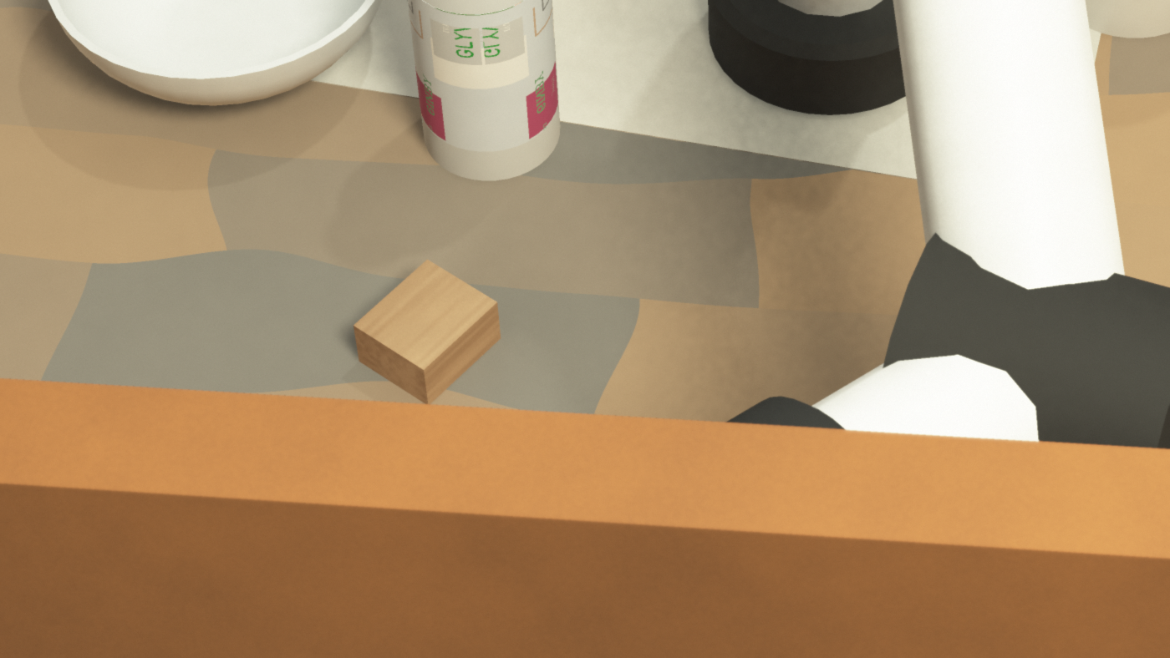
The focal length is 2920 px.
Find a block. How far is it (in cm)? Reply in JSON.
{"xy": [427, 331], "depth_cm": 96.4}
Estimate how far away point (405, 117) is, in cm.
105.5
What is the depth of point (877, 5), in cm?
103.2
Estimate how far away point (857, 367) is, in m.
0.972
